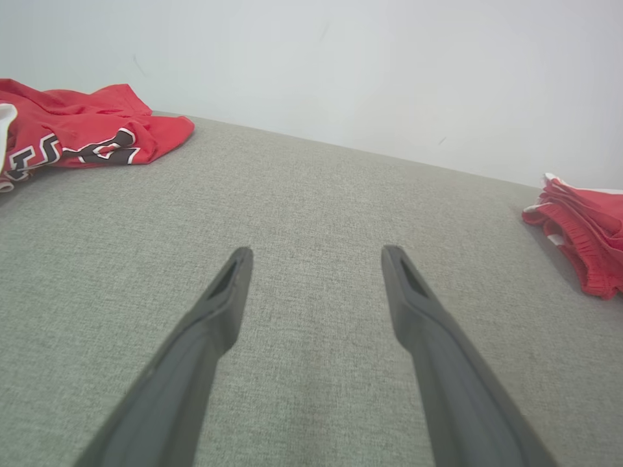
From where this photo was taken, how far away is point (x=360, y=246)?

around 256mm

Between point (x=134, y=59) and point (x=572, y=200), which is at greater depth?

point (x=134, y=59)

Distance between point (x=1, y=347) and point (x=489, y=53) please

around 716mm

